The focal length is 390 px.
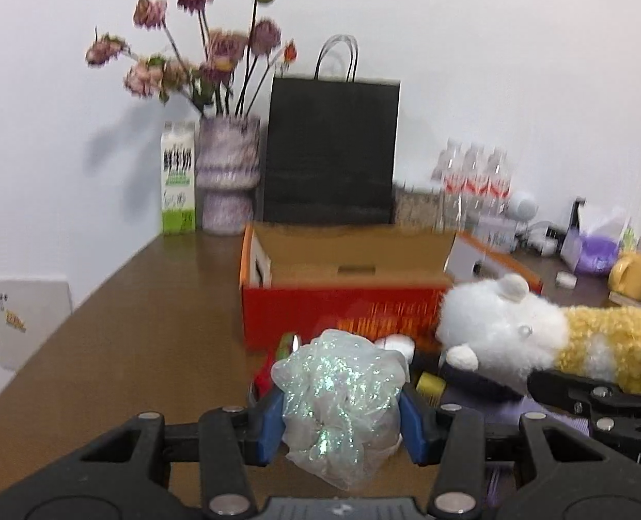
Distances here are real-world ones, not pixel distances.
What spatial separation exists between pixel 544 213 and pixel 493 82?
37.6cm

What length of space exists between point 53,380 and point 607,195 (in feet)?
4.236

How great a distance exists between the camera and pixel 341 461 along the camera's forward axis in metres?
0.126

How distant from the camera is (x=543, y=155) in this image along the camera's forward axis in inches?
34.02

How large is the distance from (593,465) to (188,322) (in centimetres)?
42.4

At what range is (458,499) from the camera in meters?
0.055

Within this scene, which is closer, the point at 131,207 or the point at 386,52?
the point at 386,52

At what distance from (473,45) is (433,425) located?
94.9cm

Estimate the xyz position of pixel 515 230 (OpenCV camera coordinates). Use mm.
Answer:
(479, -82, 866)

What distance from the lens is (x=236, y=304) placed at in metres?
0.476

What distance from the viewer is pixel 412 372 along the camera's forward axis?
1.116 ft

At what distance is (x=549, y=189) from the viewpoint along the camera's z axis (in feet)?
2.927

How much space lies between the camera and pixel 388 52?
2.579 ft

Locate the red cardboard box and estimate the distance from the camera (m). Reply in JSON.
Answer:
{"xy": [347, 308], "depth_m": 0.362}

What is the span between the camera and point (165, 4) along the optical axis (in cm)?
56.9

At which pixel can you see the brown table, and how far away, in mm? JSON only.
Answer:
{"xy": [104, 334], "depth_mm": 384}

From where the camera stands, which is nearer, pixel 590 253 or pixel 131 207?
pixel 590 253

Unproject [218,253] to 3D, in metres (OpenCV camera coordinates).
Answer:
(-0.179, -0.013, 0.665)

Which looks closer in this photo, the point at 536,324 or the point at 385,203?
the point at 536,324
